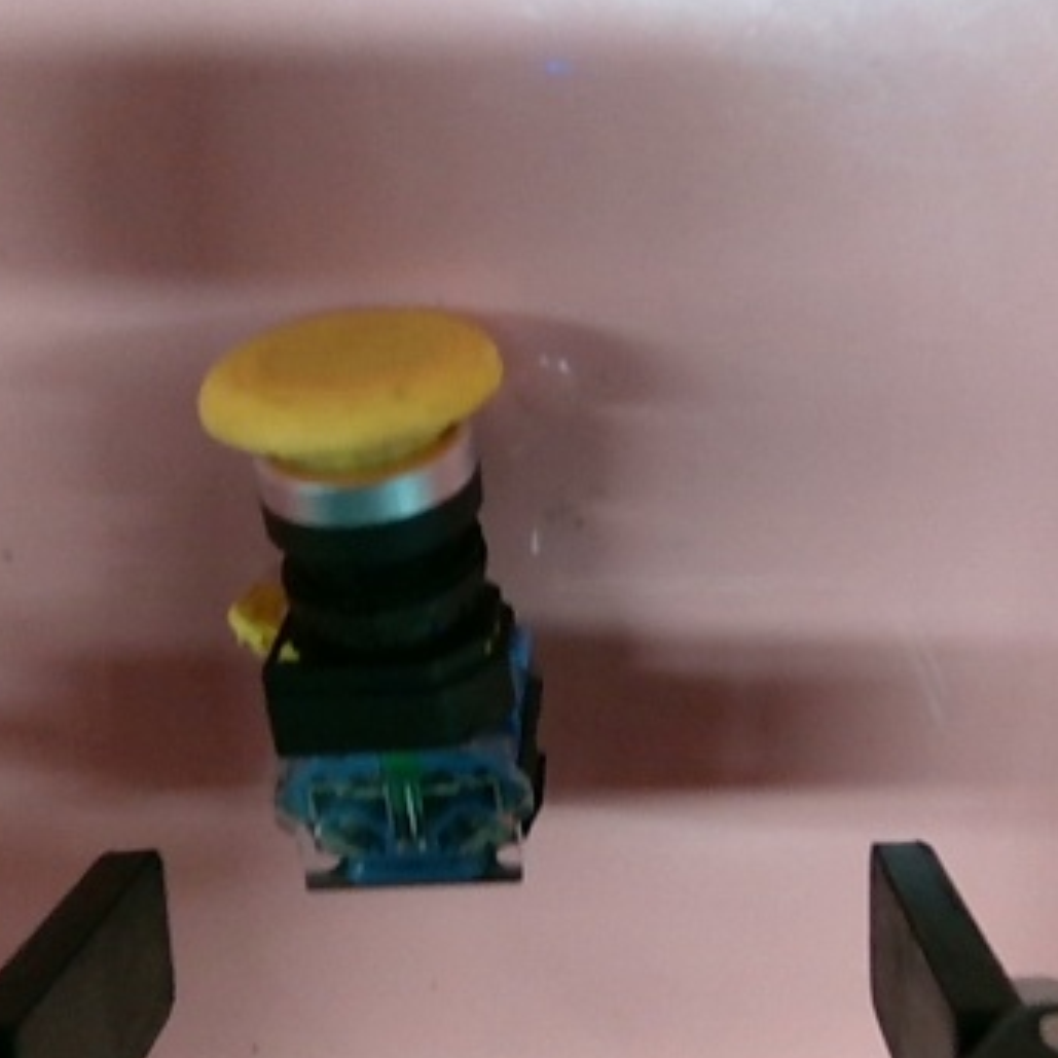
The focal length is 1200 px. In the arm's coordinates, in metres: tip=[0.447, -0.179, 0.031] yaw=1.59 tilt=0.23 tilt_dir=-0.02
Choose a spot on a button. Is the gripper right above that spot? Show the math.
Button: pixel (371, 609)
Spot straight below the gripper: (528, 838)
Gap right in the image ≈ -0.019 m
Gap up in the image ≈ 0.038 m
Image right, in the arm's axes = (cos(yaw), sin(yaw)) = (cos(1.59), sin(1.59)) = (-0.019, 1.000)
Image up, in the arm's axes = (-sin(yaw), cos(yaw)) = (-1.000, -0.019)
Move = gap right × image right + gap up × image up = -0.019 × (-0.019, 1.000) + 0.038 × (-1.000, -0.019) = (-0.038, -0.020) m
New position = tip + move = (0.447, -0.179) + (-0.038, -0.020) = (0.409, -0.199) m
Length of the move = √((-0.038)² + (-0.020)²) = 0.043 m
Lined up (within 0.02 m)? 0.043 ≥ 0.02, so no
